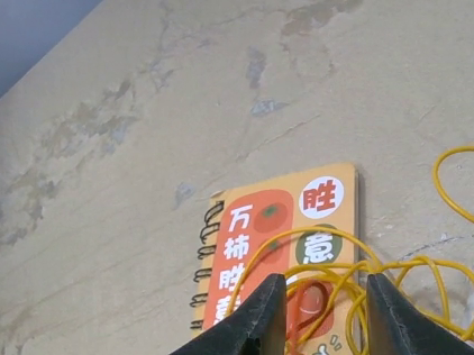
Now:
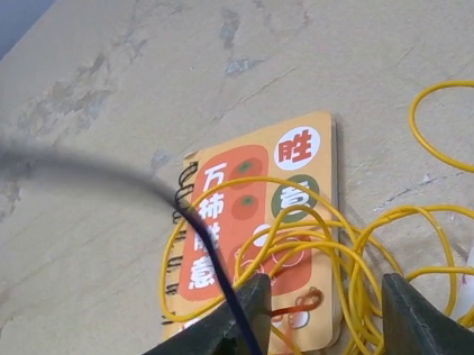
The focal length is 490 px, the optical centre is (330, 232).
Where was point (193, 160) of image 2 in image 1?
[220, 199]
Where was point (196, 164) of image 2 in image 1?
[222, 203]
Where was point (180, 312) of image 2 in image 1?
hidden
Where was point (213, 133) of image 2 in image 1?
[238, 171]
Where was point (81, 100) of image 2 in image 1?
[106, 124]
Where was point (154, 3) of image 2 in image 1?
[181, 35]
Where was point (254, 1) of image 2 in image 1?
[280, 44]
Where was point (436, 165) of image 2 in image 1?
[453, 225]
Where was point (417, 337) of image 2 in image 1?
on the gripper
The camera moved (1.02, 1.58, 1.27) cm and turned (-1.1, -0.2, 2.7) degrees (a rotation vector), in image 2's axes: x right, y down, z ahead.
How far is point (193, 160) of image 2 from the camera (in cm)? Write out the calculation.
Same point in image 1: (220, 199)
Lens distortion: small
Corrected for the turn = (220, 199) rotated by (1.1, 0.2, -2.7) degrees = (220, 195)
Shift in y = 195 - 160 = 35 px
Pixels from centre = 195 - 232 = -37 px
Depth = (focal length × move down - pixels from centre × move ahead) / shift = (490 × 1.58 - (-37) × 1.27) / 35 = (774.2 - (-46.99)) / 35 = 821.19 / 35 = 23.5 cm
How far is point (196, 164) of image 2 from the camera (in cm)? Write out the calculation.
Same point in image 1: (222, 203)
Lens distortion: small
Corrected for the turn = (222, 203) rotated by (1.1, 0.2, -2.7) degrees = (222, 199)
Shift in y = 199 - 164 = 35 px
Pixels from centre = 199 - 232 = -33 px
Depth = (focal length × move down - pixels from centre × move ahead) / shift = (490 × 1.58 - (-33) × 1.27) / 35 = (774.2 - (-41.91)) / 35 = 816.11 / 35 = 23.3 cm
